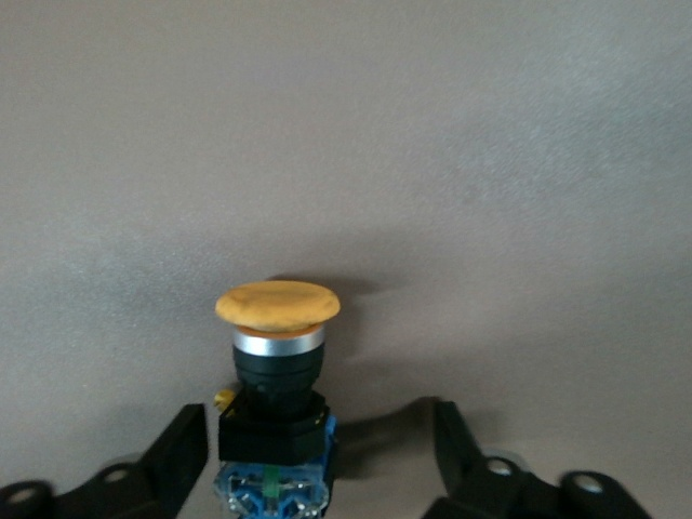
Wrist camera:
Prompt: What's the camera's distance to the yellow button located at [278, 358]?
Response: 0.124 metres

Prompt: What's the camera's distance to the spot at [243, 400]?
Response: 0.139 metres

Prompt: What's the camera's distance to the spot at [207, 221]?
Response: 0.148 metres

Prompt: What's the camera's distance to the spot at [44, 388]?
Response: 0.159 metres

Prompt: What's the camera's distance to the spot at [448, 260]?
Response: 0.142 metres

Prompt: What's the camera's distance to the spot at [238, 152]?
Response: 0.145 metres

